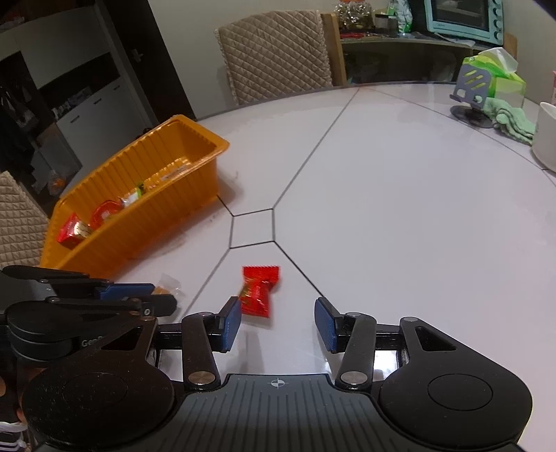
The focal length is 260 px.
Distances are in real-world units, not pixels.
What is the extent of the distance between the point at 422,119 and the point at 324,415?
0.43 metres

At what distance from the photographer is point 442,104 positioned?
365 mm

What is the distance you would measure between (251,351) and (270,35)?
1099mm

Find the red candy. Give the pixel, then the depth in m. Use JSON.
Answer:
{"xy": [258, 290], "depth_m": 0.195}

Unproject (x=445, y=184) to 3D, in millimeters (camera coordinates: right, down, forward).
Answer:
(188, -62, 243)

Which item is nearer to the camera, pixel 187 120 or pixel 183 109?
pixel 187 120

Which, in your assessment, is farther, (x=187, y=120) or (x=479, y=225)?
(x=187, y=120)

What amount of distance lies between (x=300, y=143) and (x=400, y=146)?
0.14m

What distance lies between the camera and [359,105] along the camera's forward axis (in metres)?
0.40

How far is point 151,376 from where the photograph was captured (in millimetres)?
53

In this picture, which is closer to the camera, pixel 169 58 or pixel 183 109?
pixel 169 58

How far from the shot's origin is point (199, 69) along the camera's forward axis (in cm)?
109.4

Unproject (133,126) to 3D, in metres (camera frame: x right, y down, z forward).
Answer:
(-1.634, -1.291, 2.424)

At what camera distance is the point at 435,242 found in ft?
0.67

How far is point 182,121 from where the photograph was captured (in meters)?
0.35

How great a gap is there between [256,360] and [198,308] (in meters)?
0.07

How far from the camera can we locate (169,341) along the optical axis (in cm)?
8.3

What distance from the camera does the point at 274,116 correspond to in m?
0.44
